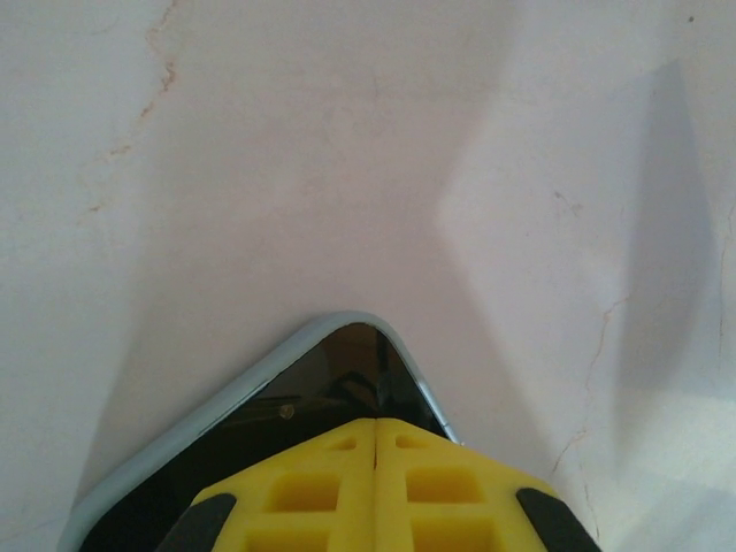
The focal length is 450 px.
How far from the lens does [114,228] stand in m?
0.084

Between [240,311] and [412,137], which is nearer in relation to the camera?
[240,311]

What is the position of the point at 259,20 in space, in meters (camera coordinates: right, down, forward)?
(-0.025, -0.059, 0.104)

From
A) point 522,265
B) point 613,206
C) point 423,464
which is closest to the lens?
point 423,464

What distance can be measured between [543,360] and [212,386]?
106 millimetres

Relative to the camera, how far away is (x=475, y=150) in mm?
140

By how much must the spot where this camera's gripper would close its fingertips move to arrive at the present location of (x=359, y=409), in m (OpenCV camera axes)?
(-0.004, -0.004, 0.009)

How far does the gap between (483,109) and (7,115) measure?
0.398ft

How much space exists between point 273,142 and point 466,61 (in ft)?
0.244

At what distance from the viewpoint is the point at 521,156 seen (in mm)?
152

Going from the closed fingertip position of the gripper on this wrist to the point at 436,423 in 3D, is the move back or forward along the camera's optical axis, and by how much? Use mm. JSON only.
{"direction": "forward", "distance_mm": 22}

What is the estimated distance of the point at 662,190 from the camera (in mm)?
206

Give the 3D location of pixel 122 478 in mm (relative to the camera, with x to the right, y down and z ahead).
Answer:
(-44, 36, 79)

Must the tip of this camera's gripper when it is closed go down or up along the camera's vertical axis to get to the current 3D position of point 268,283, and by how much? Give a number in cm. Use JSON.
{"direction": "up", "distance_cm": 3.3}

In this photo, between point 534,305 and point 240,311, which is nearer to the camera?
point 240,311

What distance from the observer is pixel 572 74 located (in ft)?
0.569

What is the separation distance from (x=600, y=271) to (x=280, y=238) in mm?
129

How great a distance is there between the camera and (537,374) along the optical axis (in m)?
0.146

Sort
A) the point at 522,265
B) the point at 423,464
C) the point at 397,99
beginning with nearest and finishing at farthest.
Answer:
the point at 423,464 → the point at 397,99 → the point at 522,265

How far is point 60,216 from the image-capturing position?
0.079 metres

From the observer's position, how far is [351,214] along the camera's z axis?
11.3 centimetres

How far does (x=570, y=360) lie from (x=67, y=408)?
0.146m

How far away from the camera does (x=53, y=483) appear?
76mm

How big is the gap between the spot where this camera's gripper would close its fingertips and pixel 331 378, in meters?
0.017

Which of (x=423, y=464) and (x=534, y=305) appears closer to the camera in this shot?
(x=423, y=464)

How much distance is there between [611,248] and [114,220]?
0.560 feet

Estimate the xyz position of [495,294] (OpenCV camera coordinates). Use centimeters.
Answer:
(3.9, 0.6, 13.9)
